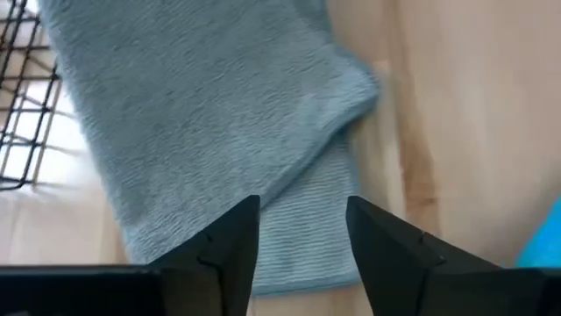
What's the spatial distance between point (369, 241) and point (213, 101) (cm)?
=> 12.7 cm.
is point (391, 244) nearer to camera compared to point (420, 132)
=> Yep.
Estimate how far from the lens point (241, 205) is. I need it in cm.
=> 9.2 cm.
Ranking point (119, 215) and point (369, 241) by distance from the camera, which comes out farther?
=> Point (119, 215).
Camera-to-point (166, 61) range (cm)?
=> 18.0 cm.
Is it more than 11 cm from the camera to point (213, 101)?
=> Yep.
Work out how far point (166, 61) is from point (119, 215). I need it in cm.
=> 9.9 cm.
